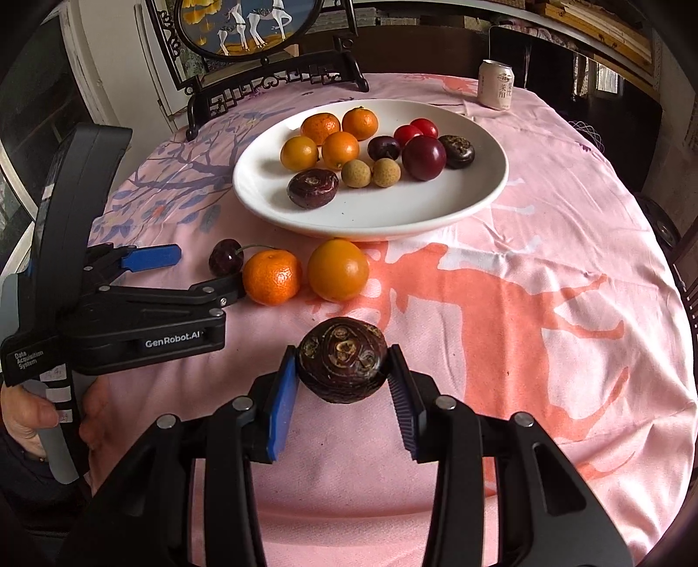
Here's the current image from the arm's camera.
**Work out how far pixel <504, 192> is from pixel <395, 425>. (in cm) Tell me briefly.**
The distance separating pixel <504, 192> and pixel <395, 425> is roughly 21.6 cm.

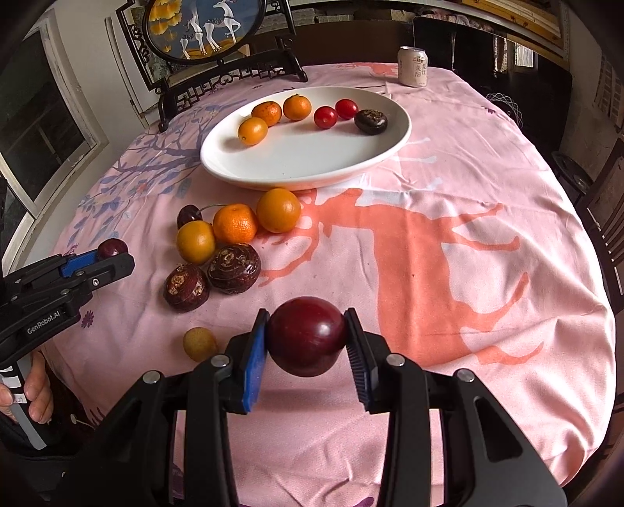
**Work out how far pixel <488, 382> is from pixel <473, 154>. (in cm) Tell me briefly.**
The distance separating pixel <488, 382> and pixel <473, 154> is roughly 25.1 cm.

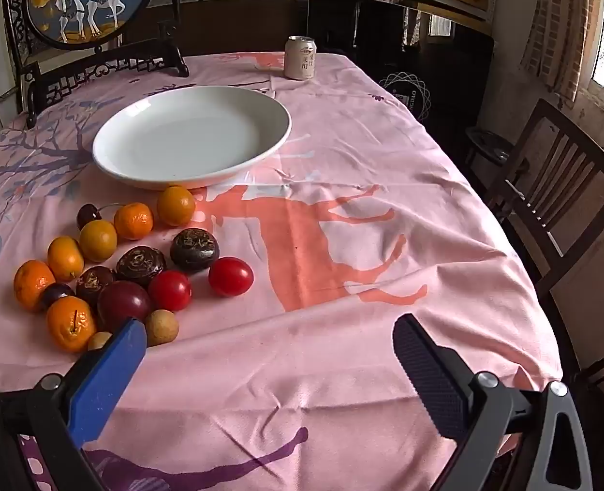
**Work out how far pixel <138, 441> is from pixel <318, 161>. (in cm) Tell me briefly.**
The distance separating pixel <138, 441> and pixel <318, 161> is roughly 32.9 cm.

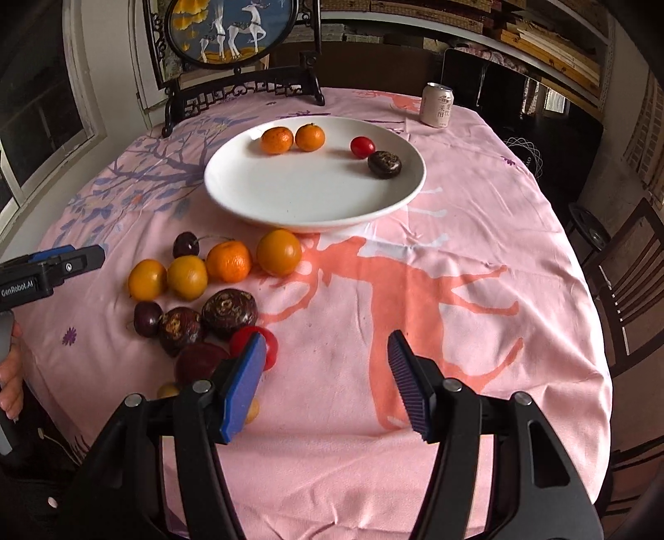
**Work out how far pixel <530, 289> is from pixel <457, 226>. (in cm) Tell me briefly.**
The distance separating pixel <530, 289> and pixel <457, 226> is roughly 10.3 cm.

